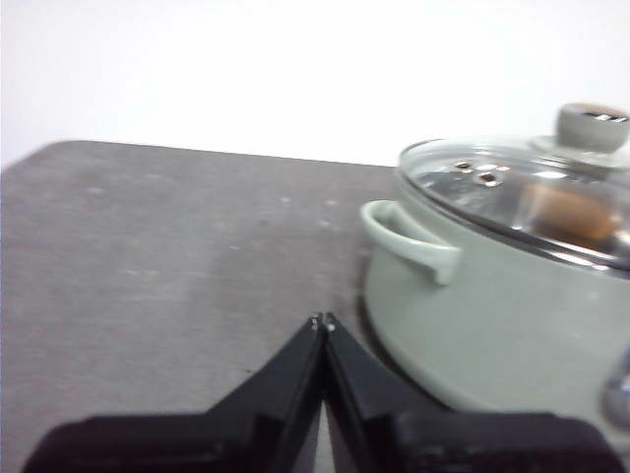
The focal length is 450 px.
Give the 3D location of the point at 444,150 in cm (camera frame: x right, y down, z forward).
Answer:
(9.9, -7.1, 36.4)

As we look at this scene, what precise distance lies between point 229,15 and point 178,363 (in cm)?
55.9

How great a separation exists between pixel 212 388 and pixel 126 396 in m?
0.051

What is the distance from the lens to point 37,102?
690 millimetres

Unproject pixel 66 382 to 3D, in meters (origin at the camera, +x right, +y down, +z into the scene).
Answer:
(-0.161, 0.092, 0.282)

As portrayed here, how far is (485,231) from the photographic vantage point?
0.238 metres

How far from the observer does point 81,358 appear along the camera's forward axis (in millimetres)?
302

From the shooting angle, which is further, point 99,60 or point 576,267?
point 99,60

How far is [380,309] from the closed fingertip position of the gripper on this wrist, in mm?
193

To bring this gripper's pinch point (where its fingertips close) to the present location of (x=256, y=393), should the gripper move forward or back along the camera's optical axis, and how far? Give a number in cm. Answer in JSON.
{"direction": "back", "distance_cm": 4.8}

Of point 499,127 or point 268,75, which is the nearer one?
point 268,75

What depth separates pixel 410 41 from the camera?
0.727m

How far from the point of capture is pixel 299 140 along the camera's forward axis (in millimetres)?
782

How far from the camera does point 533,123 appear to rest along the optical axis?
2.681 feet

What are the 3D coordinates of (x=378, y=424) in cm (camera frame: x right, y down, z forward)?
(0.8, 2.7, 6.5)

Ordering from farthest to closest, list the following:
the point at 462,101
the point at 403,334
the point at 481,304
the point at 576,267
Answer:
the point at 462,101 → the point at 403,334 → the point at 481,304 → the point at 576,267

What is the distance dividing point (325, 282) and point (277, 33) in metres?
0.455

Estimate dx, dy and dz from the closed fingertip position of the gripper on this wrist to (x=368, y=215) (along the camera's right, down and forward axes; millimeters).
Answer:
(29, -41, 149)

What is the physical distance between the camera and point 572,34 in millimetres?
747

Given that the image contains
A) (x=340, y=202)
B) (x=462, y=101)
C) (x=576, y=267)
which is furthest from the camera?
(x=462, y=101)

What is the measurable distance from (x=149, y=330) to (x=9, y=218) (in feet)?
0.807

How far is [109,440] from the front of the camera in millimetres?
53

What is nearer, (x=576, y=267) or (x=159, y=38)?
(x=576, y=267)

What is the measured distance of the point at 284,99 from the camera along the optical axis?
74.5cm

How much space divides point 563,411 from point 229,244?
0.333 metres

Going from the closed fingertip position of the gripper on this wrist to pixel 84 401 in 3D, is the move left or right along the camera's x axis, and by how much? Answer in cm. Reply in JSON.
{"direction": "left", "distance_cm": 14.4}

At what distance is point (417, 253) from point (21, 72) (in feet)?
2.298
